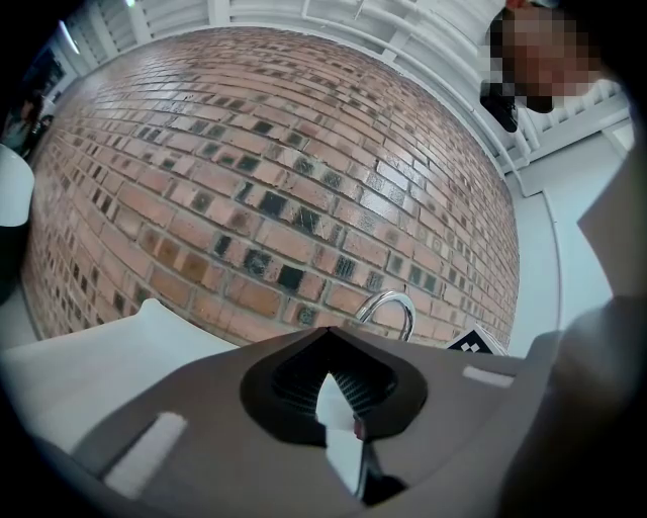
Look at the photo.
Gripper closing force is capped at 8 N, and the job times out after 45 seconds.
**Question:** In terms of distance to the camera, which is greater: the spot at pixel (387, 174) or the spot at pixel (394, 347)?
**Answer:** the spot at pixel (387, 174)

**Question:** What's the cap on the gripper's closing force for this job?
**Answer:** 8 N

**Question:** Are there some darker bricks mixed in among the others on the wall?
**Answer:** Yes, there are.

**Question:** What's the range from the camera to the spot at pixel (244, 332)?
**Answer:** 26 cm

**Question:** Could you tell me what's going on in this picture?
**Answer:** A wide-angle view from a gripper shows a brick wall with a curved chrome faucet in front of it, white ceiling beams and pipes, and a person whose face is pixelated at the upper right.

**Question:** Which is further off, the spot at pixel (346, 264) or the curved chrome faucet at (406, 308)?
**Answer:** the spot at pixel (346, 264)

